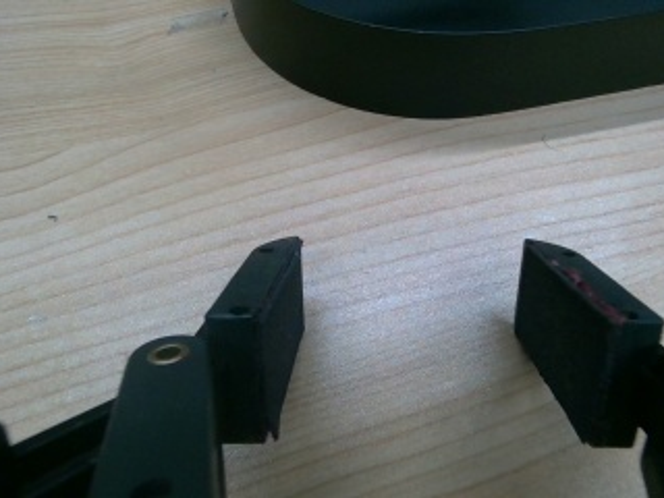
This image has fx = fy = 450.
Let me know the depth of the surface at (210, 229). 12.5 cm from the camera.
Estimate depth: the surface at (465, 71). About 12.5 cm.
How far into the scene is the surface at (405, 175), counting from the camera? The surface at (405, 175) sits about 13.1 cm away.
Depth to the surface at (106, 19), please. Its depth is about 17.7 cm.
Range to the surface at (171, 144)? 14.2 cm or so.
